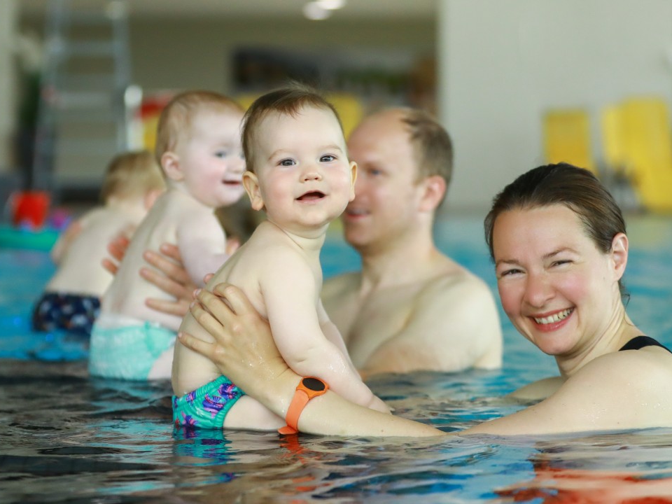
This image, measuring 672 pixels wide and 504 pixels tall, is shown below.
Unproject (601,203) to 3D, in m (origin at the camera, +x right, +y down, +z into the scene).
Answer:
(0.64, -0.12, 2.62)

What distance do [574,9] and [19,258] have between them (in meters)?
13.0

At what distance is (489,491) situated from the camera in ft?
7.07

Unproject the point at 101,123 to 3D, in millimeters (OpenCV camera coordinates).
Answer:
(-5648, -3100, 25825)

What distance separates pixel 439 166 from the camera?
13.0ft

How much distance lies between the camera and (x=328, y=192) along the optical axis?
2.61 meters

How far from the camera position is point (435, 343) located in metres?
3.75

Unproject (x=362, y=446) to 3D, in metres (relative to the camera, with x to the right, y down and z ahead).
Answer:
(0.06, 0.45, 2.52)

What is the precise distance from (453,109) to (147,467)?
17.9 m

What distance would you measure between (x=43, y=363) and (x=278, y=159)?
2.00 m

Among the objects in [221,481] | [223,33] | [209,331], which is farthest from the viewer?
[223,33]

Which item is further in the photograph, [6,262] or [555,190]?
[6,262]

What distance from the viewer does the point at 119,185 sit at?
5.26 m

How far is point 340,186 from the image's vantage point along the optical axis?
2624 mm

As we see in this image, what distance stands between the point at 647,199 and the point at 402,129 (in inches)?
572

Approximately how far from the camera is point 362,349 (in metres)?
3.85

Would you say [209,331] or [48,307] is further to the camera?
[48,307]

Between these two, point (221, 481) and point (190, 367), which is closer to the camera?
point (221, 481)

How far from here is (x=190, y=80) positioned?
2762 centimetres

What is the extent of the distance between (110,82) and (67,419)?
22.3 meters

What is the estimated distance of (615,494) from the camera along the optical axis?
6.93 feet

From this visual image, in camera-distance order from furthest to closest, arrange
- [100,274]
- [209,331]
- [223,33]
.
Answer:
[223,33] > [100,274] > [209,331]

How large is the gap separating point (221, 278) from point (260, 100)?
0.46 m
